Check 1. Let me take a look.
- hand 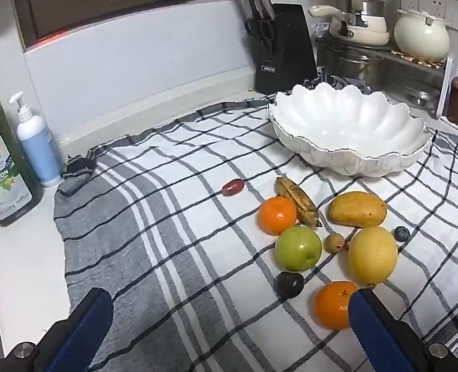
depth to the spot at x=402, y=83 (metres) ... 0.64
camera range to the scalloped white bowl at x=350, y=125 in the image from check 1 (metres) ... 0.53
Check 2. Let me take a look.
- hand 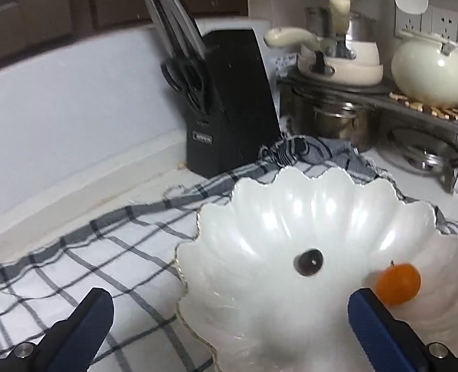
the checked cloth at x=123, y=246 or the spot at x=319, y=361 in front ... spot at x=319, y=361
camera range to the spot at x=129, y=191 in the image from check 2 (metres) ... 0.45
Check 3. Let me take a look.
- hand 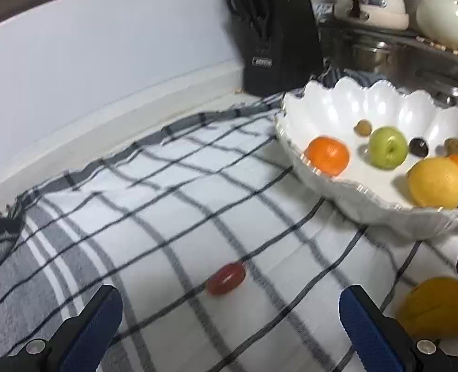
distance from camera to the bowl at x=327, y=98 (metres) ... 0.36
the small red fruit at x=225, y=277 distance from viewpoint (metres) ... 0.20
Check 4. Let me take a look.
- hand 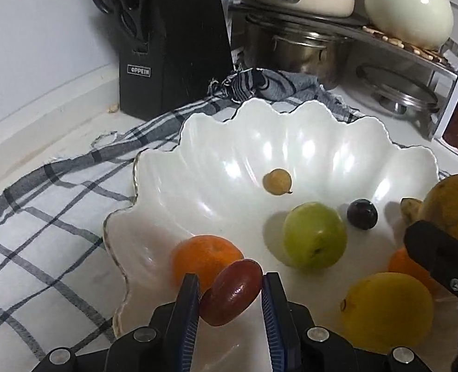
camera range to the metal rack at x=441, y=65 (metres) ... 0.31
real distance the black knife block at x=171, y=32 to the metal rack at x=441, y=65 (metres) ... 0.38
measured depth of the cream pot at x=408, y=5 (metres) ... 0.30
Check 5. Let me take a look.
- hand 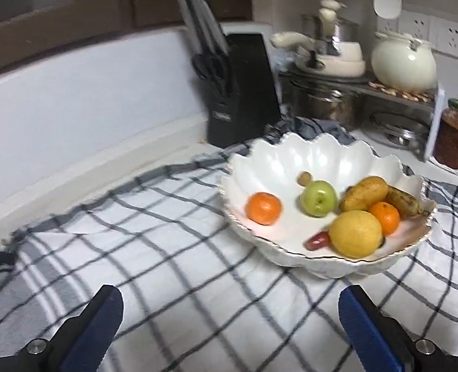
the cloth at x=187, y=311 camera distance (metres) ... 0.27
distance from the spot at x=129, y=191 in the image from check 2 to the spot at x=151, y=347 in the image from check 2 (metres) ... 0.28
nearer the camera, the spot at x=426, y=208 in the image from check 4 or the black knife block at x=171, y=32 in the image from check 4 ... spot at x=426, y=208 in the image from check 4
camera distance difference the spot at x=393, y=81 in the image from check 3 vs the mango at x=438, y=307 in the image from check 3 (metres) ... 0.38
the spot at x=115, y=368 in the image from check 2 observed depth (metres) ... 0.21
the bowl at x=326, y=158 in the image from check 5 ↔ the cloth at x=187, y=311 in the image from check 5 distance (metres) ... 0.33
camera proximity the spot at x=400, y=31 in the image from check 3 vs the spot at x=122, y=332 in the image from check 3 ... spot at x=122, y=332 in the image from check 3
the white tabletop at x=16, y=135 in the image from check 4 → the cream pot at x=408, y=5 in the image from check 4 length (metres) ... 0.56
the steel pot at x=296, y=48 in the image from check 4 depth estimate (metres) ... 0.40
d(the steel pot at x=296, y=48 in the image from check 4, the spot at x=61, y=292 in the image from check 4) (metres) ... 0.44
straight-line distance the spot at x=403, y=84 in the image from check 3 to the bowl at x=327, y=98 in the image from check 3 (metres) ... 0.35
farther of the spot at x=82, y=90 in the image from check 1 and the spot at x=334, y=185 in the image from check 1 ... spot at x=82, y=90 in the image from check 1
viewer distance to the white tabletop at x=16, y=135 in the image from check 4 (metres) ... 0.27
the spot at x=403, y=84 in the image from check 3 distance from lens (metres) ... 0.55
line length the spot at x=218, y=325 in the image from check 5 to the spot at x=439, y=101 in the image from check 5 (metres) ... 0.56
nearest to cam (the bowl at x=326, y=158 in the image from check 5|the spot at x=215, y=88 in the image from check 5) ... bowl at x=326, y=158 in the image from check 5
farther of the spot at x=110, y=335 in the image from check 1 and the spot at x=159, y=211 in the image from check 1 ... spot at x=159, y=211 in the image from check 1
